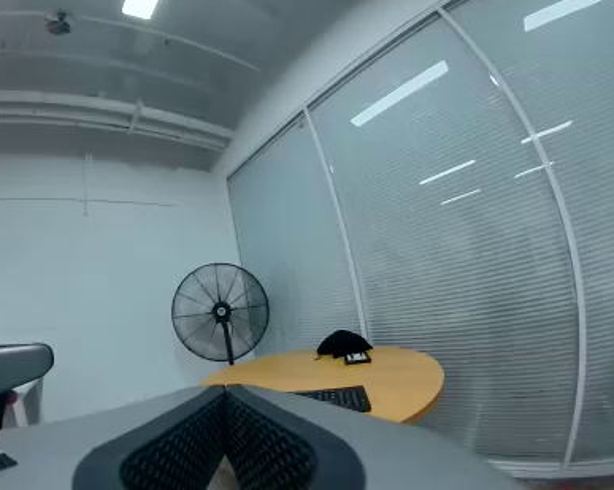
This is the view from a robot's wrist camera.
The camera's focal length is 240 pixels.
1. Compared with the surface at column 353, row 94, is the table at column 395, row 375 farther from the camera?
no
